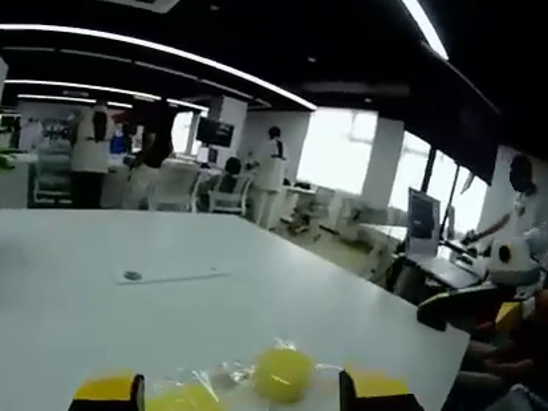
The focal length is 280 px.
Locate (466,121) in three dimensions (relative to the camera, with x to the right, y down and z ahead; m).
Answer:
(0.752, -0.353, 0.873)

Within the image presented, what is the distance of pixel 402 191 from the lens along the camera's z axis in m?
4.634

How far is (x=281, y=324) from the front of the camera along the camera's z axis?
0.507 metres

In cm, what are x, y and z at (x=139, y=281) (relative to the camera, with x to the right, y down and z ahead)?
(-27.9, 15.4, 52.2)

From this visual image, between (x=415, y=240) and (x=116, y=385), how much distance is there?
1.049 meters

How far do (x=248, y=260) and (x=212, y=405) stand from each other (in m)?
0.590

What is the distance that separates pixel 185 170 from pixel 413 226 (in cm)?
229.9

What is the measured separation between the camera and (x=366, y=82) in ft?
13.599

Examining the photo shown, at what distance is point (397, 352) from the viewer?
0.483 metres

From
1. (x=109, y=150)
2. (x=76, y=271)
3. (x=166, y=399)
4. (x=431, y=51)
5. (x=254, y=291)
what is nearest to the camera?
(x=166, y=399)

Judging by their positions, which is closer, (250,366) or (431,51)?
(250,366)

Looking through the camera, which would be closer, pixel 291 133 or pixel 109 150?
pixel 109 150

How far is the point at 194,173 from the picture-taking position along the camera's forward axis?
9.249 feet

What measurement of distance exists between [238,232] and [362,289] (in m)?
0.534

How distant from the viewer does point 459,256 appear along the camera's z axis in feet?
5.045

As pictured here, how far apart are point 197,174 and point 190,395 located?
9.080 ft

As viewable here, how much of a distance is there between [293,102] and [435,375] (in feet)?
20.943

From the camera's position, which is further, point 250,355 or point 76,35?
point 76,35

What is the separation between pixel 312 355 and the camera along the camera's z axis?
1.400ft

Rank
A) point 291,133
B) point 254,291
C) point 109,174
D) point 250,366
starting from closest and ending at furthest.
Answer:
point 250,366 → point 254,291 → point 109,174 → point 291,133

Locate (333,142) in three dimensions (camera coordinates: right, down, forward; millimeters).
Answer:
(1241, -1317, 5643)

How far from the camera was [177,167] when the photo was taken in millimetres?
2632

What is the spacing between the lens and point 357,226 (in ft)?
15.397
